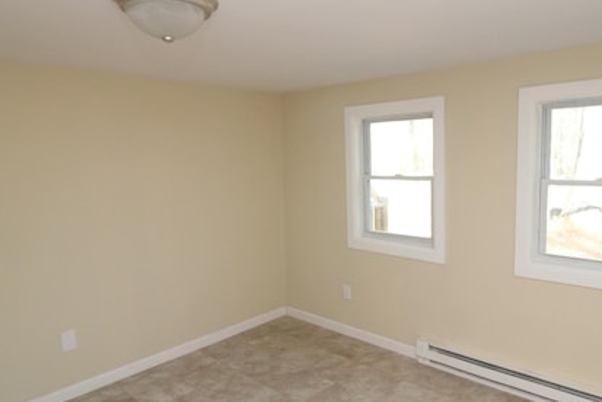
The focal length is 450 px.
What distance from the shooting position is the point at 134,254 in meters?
3.63

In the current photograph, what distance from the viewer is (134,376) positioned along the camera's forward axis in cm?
358

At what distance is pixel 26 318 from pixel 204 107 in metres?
2.02

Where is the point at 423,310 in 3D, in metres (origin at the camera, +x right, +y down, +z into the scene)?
(0.99, 0.89, 3.49)

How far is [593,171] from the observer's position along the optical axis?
2.59 meters

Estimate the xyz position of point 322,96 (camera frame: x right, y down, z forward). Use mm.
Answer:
(218, -947, 4120)

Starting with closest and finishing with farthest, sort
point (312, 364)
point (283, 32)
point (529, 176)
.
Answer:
point (283, 32)
point (529, 176)
point (312, 364)

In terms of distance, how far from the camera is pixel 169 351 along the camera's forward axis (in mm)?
3840

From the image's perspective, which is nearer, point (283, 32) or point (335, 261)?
point (283, 32)

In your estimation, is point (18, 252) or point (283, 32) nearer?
point (283, 32)

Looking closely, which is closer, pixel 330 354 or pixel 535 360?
pixel 535 360

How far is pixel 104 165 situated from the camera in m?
3.43

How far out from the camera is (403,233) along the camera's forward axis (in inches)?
148

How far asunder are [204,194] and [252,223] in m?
0.60

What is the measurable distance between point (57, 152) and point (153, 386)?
1790 mm

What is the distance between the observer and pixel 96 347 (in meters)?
3.45

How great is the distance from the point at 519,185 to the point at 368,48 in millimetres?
1332

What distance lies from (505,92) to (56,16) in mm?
2534

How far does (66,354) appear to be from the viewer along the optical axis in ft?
10.9

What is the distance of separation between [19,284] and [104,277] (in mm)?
522

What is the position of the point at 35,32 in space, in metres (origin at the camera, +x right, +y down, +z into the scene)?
(-1.26, -0.81, 2.34)

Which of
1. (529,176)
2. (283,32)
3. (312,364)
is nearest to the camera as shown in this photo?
(283,32)

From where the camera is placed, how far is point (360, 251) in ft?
13.0
